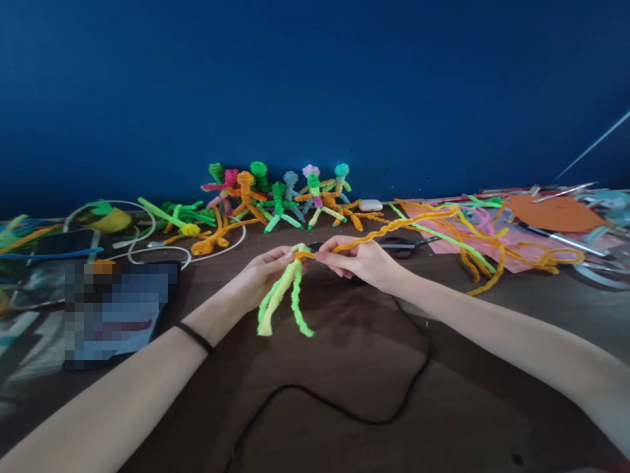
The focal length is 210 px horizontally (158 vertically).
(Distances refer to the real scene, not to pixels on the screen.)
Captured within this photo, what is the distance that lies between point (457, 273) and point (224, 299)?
33.8 centimetres

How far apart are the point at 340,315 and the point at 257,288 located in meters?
0.115

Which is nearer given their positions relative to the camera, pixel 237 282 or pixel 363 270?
pixel 363 270

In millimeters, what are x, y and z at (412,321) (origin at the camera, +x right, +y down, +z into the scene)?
(124, 142, 257)

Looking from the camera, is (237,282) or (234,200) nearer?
(237,282)

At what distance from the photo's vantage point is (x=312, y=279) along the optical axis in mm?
314

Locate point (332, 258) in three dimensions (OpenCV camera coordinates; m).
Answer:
(0.021, 0.034, 0.237)

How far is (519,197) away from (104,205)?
32.93 inches

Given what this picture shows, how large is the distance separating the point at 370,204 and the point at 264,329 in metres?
0.383

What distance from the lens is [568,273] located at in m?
0.323

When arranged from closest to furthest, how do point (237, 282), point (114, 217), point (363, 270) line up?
point (363, 270)
point (237, 282)
point (114, 217)

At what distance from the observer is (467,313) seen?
0.207m

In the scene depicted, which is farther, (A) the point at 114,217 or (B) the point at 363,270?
(A) the point at 114,217

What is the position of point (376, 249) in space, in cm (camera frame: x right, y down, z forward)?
(7.0, 1.9, 23.7)

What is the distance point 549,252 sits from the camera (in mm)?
301

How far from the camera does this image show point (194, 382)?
0.215 meters

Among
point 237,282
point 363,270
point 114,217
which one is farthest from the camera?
point 114,217

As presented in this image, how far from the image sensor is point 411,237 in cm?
39.0

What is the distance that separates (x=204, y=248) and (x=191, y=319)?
0.164 m

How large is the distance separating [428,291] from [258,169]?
358 millimetres

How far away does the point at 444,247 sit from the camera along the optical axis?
0.372m

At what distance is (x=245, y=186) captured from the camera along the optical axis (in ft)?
1.247

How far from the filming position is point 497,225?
0.416m
